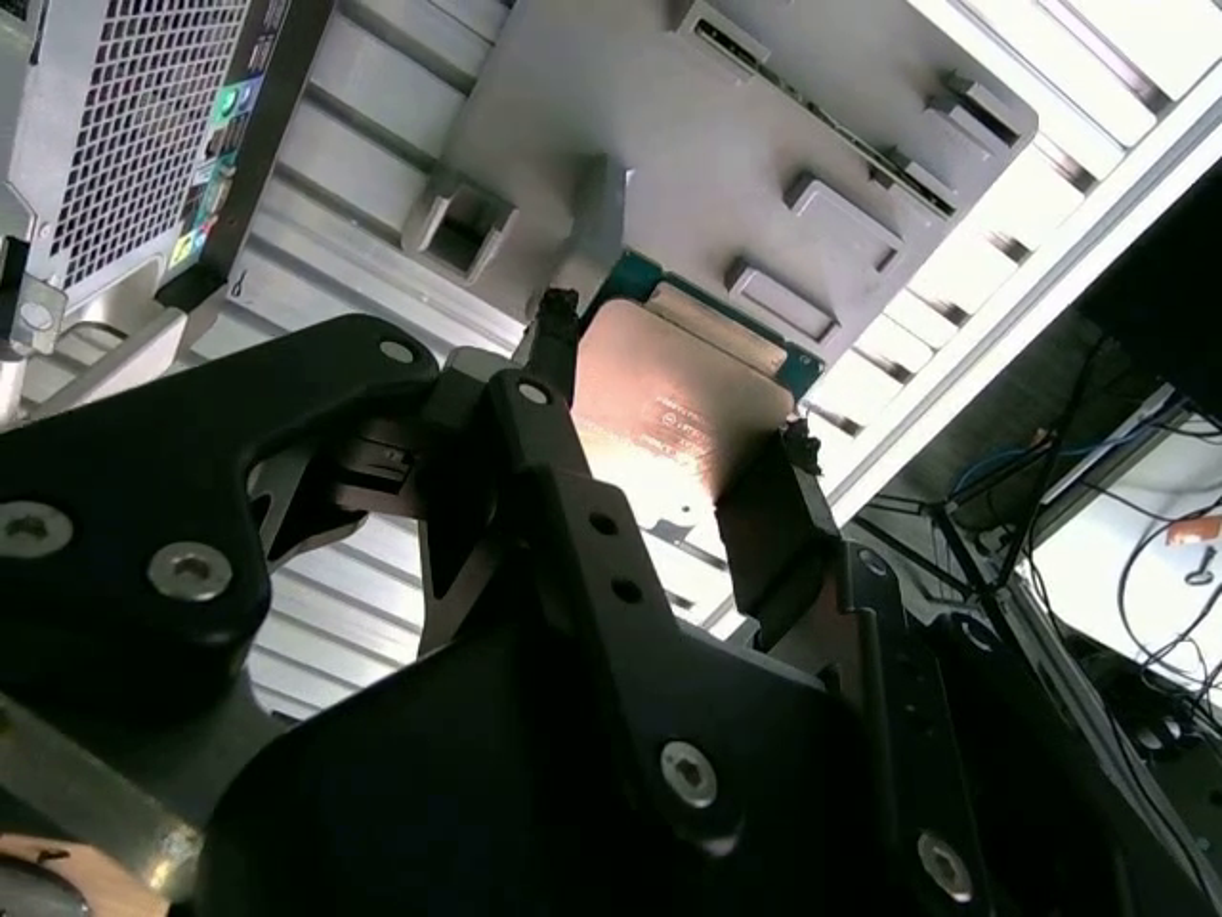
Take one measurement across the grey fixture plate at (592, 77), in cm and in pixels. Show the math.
True size ~ 23.8 cm
Edge pixels: (470, 181), (993, 181)
Apparent size = 993 - 470 = 523 px
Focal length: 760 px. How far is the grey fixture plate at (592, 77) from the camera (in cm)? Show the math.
Distance = focal length * true size / apparent size = 760 * 23.8 / 523 = 34.6 cm
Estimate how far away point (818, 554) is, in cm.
12.5
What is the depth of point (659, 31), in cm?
31.2
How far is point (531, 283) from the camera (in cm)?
37.3
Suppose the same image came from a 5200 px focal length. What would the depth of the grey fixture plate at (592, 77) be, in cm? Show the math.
Distance = focal length * true size / apparent size = 5200 * 23.8 / 523 = 236.6 cm
